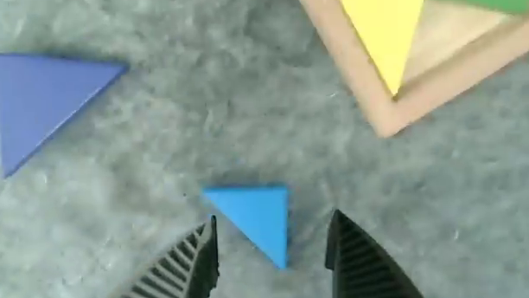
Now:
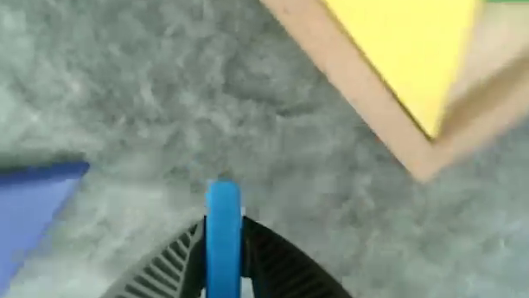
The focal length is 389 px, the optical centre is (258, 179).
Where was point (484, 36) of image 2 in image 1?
[439, 33]
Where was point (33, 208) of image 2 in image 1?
[79, 83]
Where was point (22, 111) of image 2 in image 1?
[98, 12]
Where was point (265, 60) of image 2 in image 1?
[279, 15]
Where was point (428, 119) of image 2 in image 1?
[390, 79]
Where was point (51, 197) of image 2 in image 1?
[96, 77]
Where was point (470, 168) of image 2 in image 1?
[425, 145]
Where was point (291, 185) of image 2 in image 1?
[279, 126]
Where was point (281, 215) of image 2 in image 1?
[266, 152]
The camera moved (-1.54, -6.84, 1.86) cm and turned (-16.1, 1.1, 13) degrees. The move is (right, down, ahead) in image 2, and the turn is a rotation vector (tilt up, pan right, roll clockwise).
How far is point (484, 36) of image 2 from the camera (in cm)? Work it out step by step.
Same point in image 1: (439, 33)
Lens distortion: small
With the camera's turn undone = (439, 33) rotated by (16.1, -1.1, -13) degrees = (405, -154)
Parallax in y = -154 - 36 = -190 px
Pixels from centre = -154 - 179 = -333 px
Depth = (focal length * move down - pixels from centre * move ahead) / parallax = (389 * (-6.84) - (-333) * 1.86) / (-190) = (-2660.76 - (-619.38)) / (-190) = -2041.38 / (-190) = 10.7 cm
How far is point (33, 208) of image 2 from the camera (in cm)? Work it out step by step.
Same point in image 1: (79, 83)
Lens distortion: small
With the camera's turn undone = (79, 83) rotated by (16.1, -1.1, -13) degrees = (19, 6)
Parallax in y = 6 - 208 = -202 px
Pixels from centre = 6 - 179 = -173 px
Depth = (focal length * move down - pixels from centre * move ahead) / parallax = (389 * (-6.84) - (-173) * 1.86) / (-202) = (-2660.76 - (-321.78)) / (-202) = -2338.98 / (-202) = 11.6 cm
